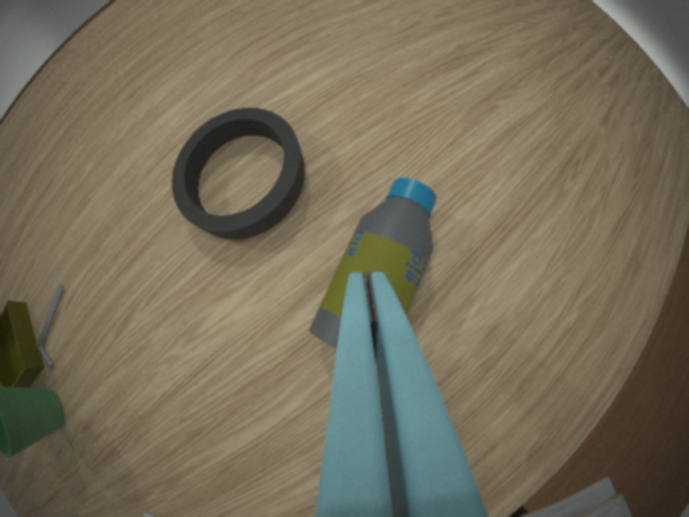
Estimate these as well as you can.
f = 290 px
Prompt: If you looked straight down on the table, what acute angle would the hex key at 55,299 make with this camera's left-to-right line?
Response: 55 deg.

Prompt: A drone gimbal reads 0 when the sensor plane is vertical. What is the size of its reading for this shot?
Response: 81 deg.

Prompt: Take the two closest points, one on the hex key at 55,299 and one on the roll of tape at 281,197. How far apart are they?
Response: 17.2cm.

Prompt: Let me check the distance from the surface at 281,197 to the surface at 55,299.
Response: 26.1cm.

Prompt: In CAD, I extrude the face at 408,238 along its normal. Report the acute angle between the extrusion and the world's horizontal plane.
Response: 76 deg.

